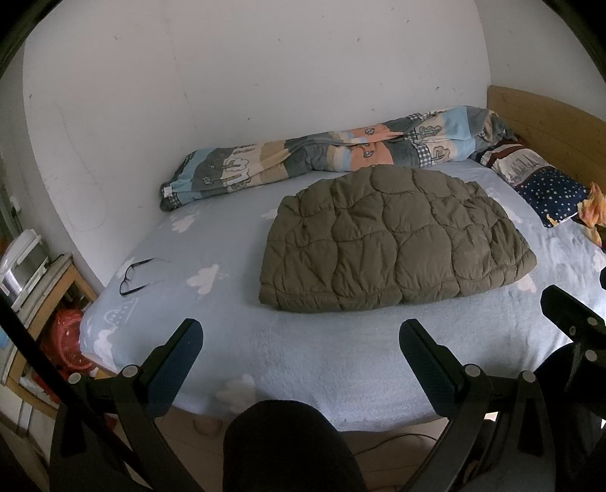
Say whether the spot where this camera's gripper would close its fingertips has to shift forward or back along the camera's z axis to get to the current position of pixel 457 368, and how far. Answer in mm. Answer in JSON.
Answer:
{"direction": "back", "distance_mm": 69}

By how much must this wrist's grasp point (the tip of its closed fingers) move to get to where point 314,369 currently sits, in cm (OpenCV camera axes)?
(1.8, 14.1, 19.1)

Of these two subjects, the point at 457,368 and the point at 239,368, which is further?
the point at 239,368

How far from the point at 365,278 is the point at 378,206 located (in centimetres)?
14.3

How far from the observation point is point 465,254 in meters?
0.31

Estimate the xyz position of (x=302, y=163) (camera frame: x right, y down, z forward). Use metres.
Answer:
(0.001, -0.365, 0.908)

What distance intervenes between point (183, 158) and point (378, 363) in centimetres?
134.4

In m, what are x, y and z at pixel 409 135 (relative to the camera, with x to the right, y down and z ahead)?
(0.478, -0.519, 0.861)

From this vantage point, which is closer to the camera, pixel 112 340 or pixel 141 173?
pixel 112 340

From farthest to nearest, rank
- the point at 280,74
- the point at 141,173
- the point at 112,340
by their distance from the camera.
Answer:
the point at 280,74, the point at 141,173, the point at 112,340

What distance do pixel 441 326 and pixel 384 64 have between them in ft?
4.39

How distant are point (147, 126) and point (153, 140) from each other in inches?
3.43

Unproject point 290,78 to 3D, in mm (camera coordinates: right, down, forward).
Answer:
(-64, -973, 1040)

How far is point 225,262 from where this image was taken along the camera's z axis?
0.57m

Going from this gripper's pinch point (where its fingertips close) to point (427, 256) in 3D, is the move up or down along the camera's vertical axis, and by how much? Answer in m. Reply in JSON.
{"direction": "up", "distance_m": 0.029}

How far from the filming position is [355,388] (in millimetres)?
287

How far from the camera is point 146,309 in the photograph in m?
0.48

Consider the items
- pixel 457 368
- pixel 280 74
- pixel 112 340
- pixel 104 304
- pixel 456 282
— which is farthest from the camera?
pixel 280 74

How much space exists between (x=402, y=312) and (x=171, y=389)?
0.36 meters

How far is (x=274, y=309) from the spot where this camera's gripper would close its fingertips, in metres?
0.30

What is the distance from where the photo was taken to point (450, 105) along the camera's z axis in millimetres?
1007

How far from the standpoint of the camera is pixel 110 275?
2.082 feet

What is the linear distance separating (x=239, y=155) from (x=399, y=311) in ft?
3.18

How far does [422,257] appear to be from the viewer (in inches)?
12.71

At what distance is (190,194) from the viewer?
94.3 centimetres

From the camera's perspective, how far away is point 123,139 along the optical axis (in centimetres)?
66.6

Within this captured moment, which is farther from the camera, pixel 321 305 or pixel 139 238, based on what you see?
pixel 139 238
